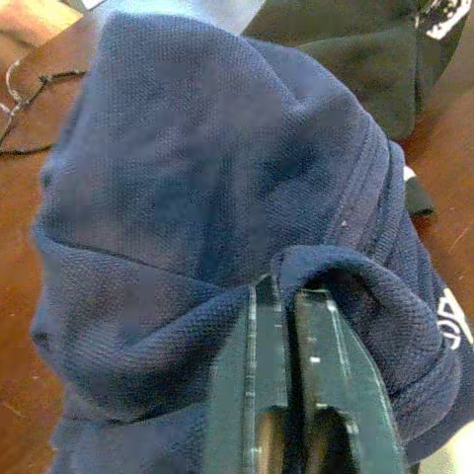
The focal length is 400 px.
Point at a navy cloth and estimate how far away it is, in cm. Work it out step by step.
Position in the image: (211, 168)
Opposite edges: (38, 247), (415, 232)
Span in pixels = sqrt((415 - 38)**2 + (247 - 232)**2) = 377 px
Physical span ~ 10.8 cm
Distance from the camera = focal length * physical span / span in pixels = 400 * 10.8 / 377 = 11.5 cm
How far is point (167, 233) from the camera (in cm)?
11.4
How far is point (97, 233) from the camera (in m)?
0.110
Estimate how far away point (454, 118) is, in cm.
28.4
